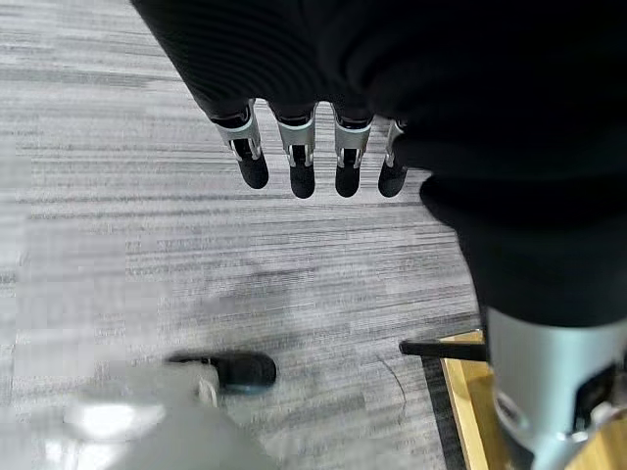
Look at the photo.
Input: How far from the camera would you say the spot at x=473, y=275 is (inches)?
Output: 3.6
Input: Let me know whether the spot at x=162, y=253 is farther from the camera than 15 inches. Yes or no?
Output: Yes.
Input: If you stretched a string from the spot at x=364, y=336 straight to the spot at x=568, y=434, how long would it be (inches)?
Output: 19.7
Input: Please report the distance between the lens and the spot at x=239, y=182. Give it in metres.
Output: 0.629
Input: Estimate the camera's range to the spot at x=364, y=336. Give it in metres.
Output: 0.592
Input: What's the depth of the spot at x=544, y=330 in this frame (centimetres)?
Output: 8.3
